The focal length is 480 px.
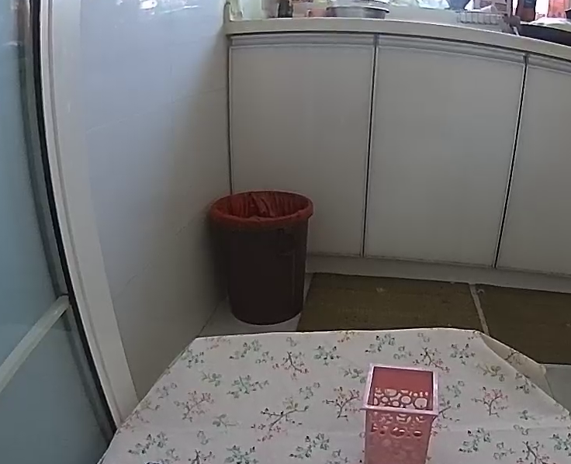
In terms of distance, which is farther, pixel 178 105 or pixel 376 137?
pixel 376 137

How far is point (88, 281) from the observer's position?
533 mm

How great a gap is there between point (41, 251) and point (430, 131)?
41.13 inches

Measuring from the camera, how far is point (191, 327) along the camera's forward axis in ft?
3.824

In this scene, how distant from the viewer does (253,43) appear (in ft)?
4.107

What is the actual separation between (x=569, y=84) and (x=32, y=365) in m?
1.330

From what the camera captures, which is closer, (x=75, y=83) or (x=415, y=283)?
(x=75, y=83)

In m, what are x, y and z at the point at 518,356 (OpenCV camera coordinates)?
(0.389, 0.200, 0.714)

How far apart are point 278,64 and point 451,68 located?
0.453 meters

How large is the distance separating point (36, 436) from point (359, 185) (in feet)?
3.561

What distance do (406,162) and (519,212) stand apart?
35.9 centimetres

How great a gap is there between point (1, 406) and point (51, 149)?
254 mm

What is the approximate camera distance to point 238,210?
131.2cm

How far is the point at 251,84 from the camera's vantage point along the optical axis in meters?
1.297

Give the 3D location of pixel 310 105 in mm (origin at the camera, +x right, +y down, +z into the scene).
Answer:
(59, -350, 1285)

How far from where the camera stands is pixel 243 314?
1.263 meters

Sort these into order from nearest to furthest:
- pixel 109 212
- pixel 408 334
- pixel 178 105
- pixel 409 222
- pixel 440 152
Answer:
pixel 408 334 → pixel 109 212 → pixel 178 105 → pixel 440 152 → pixel 409 222

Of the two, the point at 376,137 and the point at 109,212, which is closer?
the point at 109,212

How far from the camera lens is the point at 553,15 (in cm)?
149.9

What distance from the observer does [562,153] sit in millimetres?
1171

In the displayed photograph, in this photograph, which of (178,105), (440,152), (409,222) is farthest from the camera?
(409,222)

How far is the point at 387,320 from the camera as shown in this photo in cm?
124.2

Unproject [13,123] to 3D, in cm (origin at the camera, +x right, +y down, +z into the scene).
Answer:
(-27.1, -12.0, 41.2)
